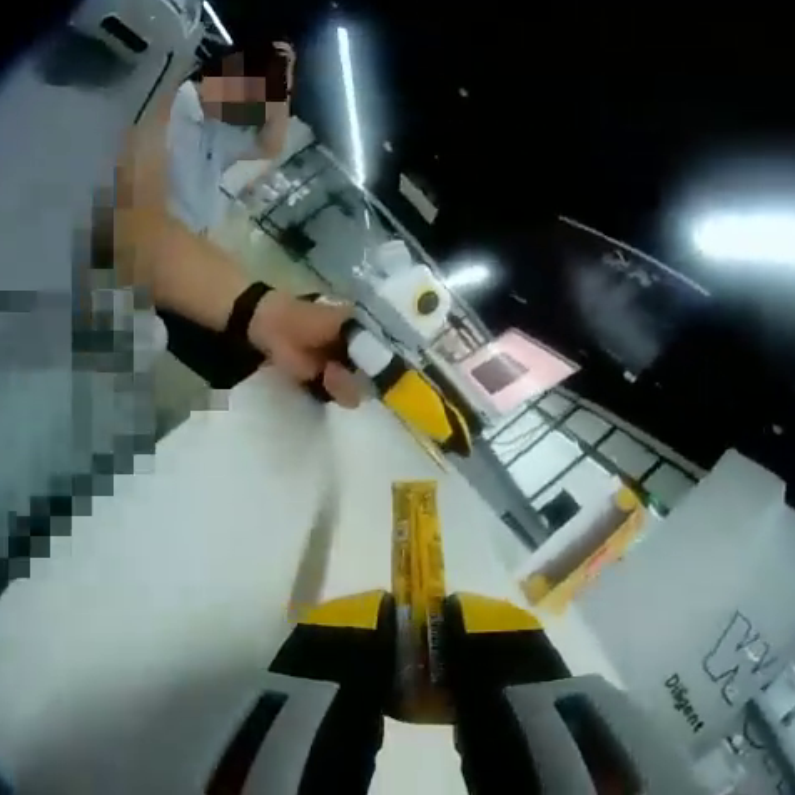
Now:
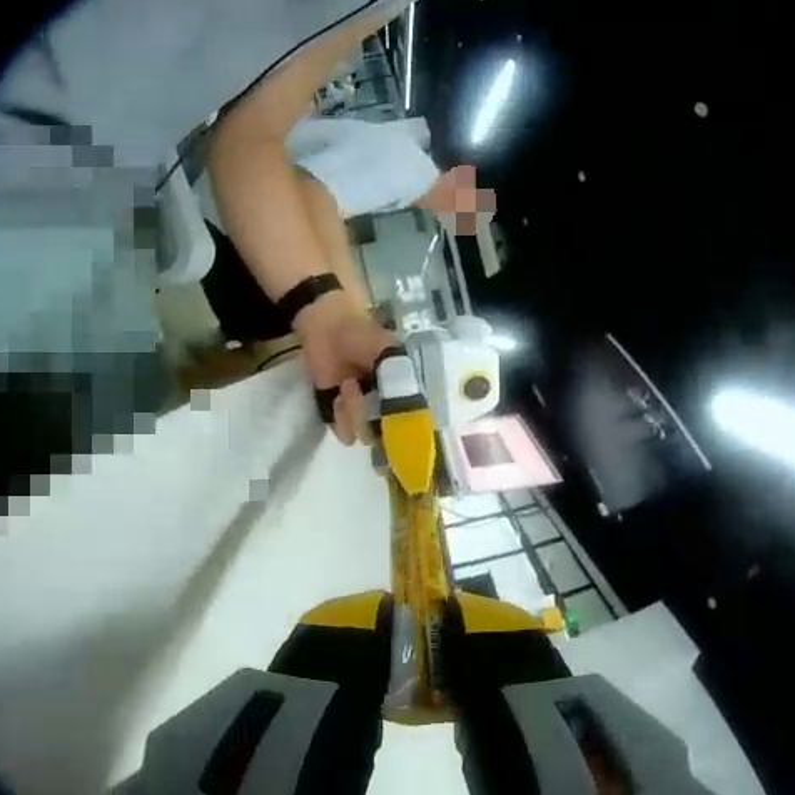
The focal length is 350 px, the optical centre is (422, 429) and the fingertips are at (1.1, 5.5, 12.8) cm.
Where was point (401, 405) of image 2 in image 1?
[389, 375]
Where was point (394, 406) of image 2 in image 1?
[385, 380]
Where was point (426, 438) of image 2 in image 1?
[426, 393]
